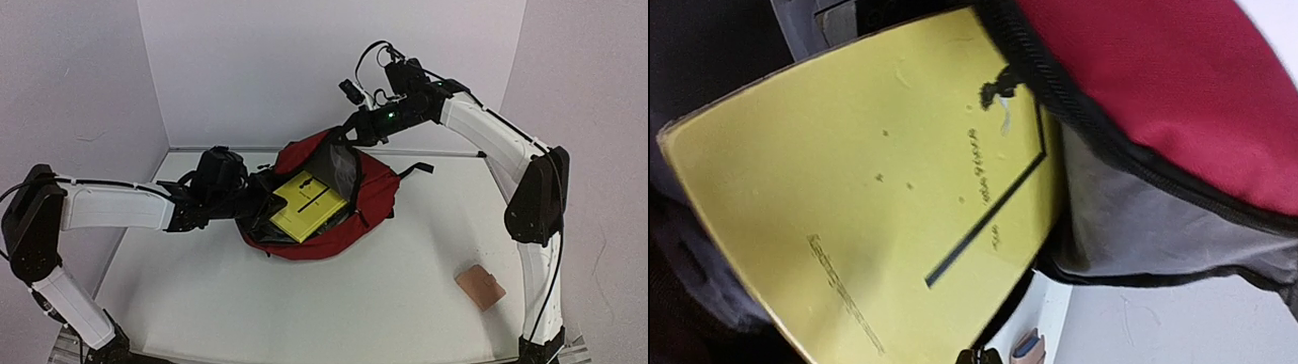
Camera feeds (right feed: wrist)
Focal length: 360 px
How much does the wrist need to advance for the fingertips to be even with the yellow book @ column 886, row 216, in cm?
3.9
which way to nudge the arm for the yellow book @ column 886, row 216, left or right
left
